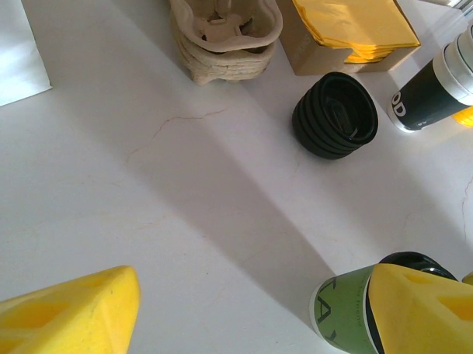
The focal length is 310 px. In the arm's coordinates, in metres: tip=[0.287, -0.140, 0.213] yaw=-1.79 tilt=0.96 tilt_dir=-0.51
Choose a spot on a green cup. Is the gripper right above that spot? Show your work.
Green cup: pixel (346, 308)
Going straight down, the gripper lands at: (167, 304)
Offset right in the picture ~ 0.127 m
Offset up in the picture ~ -0.005 m
Picture right, in the arm's axes = (cos(yaw), sin(yaw)) = (cos(-1.79), sin(-1.79)) = (-0.217, -0.976)
Picture up, in the arm's axes = (-sin(yaw), cos(yaw)) = (0.976, -0.217)
Move = offset right * picture right + offset up * picture up = 0.127 * (-0.217, -0.976) + (-0.005) * (0.976, -0.217) = (-0.032, -0.123) m
Target = tip + move = (0.287, -0.140) + (-0.032, -0.123) = (0.255, -0.263) m
Length of the move = sqrt((-0.032)**2 + (-0.123)**2) = 0.127 m
Lined up (within 0.02 m)? 0.127 >= 0.02, so no
